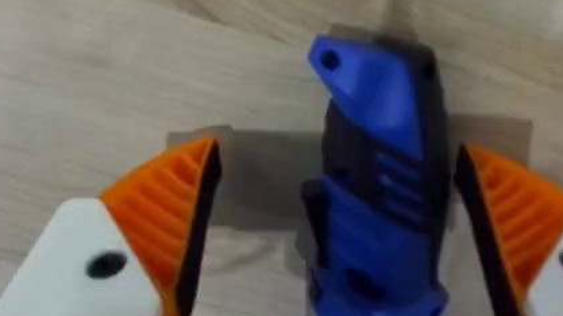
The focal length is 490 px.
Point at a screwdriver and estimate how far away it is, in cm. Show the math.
Pixel: (371, 158)
Opposite edges: (306, 210), (445, 213)
Span in pixels = sqrt((445 - 306)**2 + (213 - 210)**2) = 139 px
True span ~ 5.6 cm
Distance from the camera = focal length * true span / span in pixels = 490 * 5.6 / 139 = 19.7 cm
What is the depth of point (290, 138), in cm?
20.8
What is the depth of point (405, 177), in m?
0.194
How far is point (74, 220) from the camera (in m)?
0.159
